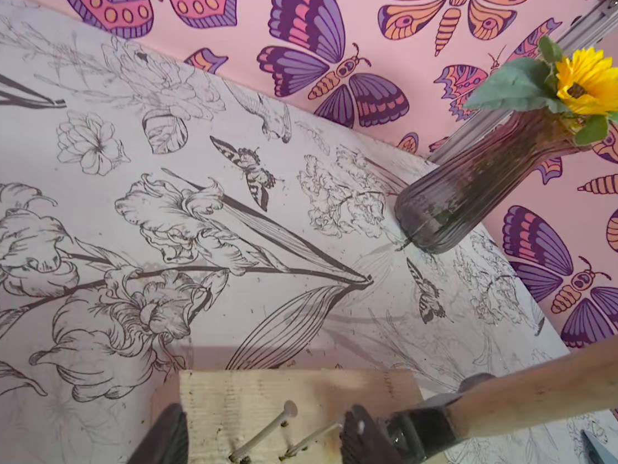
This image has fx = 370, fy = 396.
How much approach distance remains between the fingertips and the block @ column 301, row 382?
approximately 103 millimeters
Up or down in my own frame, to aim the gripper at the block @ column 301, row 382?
down
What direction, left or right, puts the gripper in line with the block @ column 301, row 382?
right
